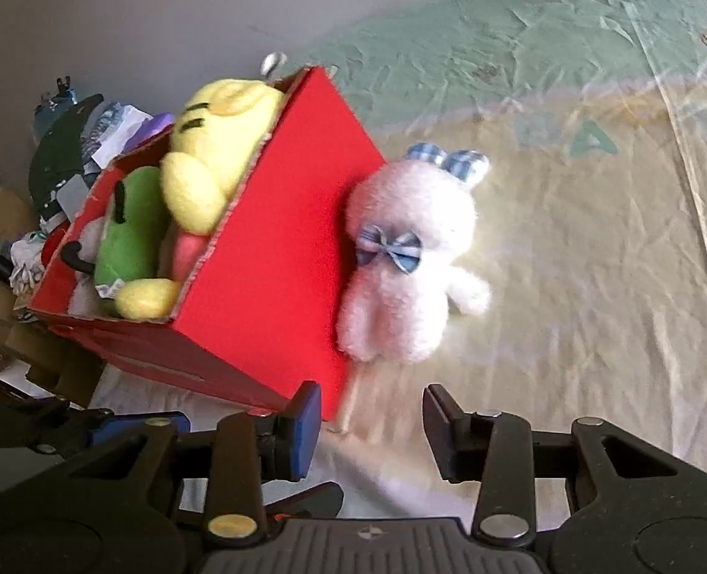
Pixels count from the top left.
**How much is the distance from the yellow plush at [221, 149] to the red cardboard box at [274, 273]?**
7.2 centimetres.

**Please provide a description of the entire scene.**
A red box holding yellow and green soft toys rests on a pale, wrinkled cloth, with a fluffy pale pink plush toy lying next to it. The dark jaws of a gripper extend from the bottom of the view. Assorted clutter is visible on the left, near a plain grey wall.

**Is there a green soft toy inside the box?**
Yes, there is.

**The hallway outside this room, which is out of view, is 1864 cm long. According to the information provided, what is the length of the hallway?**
1864 cm

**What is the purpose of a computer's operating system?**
An operating system manages a computer's hardware and allows other programs to run.

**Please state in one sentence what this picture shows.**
A black gripper faces a pale pink plush toy lying beside a red box filled with other soft toys.

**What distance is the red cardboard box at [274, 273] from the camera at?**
24.6 centimetres.

